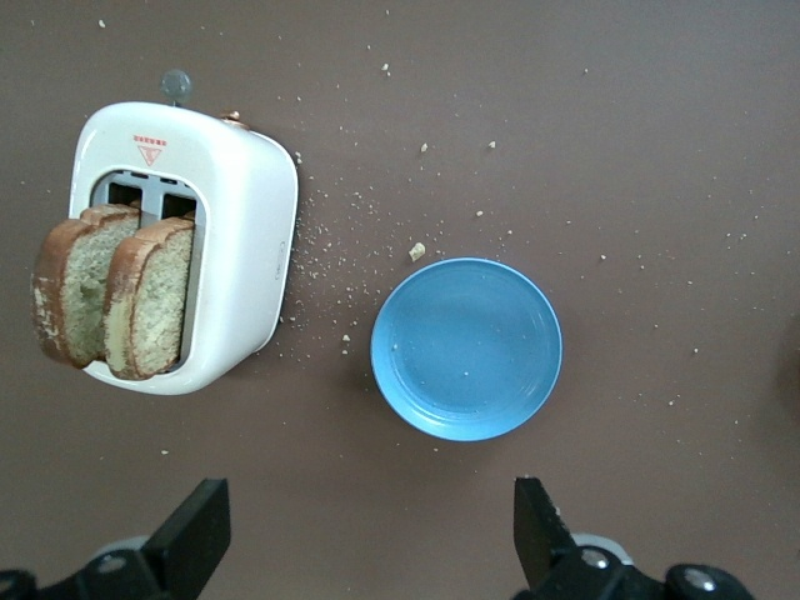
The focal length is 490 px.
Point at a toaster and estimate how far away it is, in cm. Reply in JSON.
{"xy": [176, 159], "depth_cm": 34.3}
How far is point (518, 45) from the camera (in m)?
0.466
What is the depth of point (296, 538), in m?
0.583
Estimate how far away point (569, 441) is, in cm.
54.2
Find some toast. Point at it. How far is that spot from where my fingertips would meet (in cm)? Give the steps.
Where the fingertips would meet: pixel (373, 488), depth ≈ 16.4 cm
Toast: pixel (70, 271), depth ≈ 30.1 cm
Ahead = object depth − fingertip depth = 30.1 − 16.4 = 13.7 cm
Right of the fingertips ≈ -19.9 cm
Down from the fingertips ≈ -8.3 cm
Straight-line distance = √(ahead² + right² + down²) = √(13.7² + (-19.9)² + (-8.3)²) = 25.5 cm
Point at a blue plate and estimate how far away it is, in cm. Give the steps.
Location: (465, 334)
Opposite edges: (400, 415), (532, 283)
Span in pixels = √((532 − 400)² + (415 − 283)²) = 187 px
Real span ≈ 19.6 cm
Distance from the camera = focal length × real span ÷ span in pixels = 490 × 19.6 ÷ 187 = 51.4 cm
